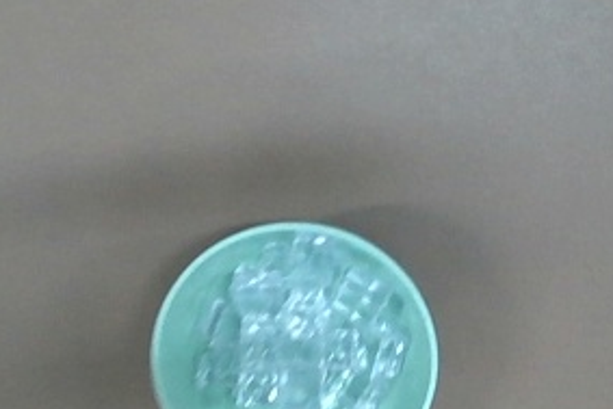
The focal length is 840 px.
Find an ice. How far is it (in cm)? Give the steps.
Pixel: (308, 342)
Opposite edges: (215, 297), (403, 364)
Size in pixels = √((403 − 215)² + (364 − 297)²) = 200 px
True size ≈ 9.9 cm
Depth = focal length × true size / size in pixels = 840 × 9.9 / 200 = 41.6 cm
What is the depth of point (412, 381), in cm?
41.2
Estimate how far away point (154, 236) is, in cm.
43.9
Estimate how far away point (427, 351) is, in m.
0.402
